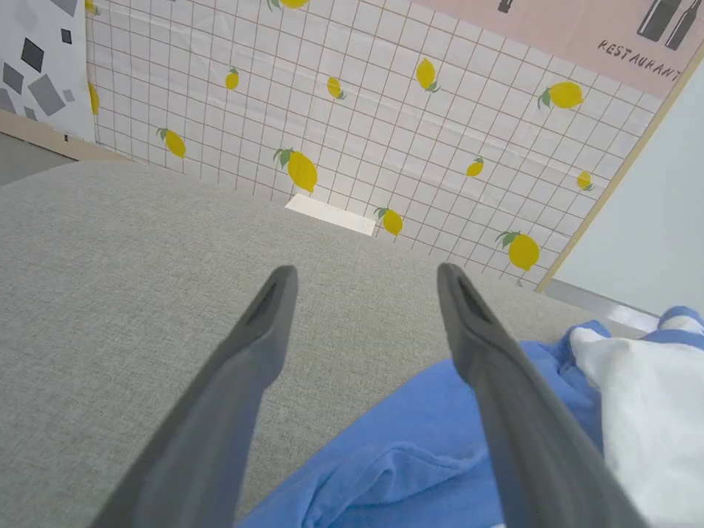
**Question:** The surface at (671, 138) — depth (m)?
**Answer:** 0.862

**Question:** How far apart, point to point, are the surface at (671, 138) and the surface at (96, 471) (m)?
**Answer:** 1.218

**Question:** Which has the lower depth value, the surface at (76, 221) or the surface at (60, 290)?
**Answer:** surface at (60, 290)

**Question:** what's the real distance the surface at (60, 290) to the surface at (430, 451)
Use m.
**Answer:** 0.247

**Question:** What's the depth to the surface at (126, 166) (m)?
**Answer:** 0.405

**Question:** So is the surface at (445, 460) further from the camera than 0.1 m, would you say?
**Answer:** Yes.

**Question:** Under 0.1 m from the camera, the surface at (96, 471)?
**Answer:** No.

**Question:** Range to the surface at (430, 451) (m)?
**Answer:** 0.198

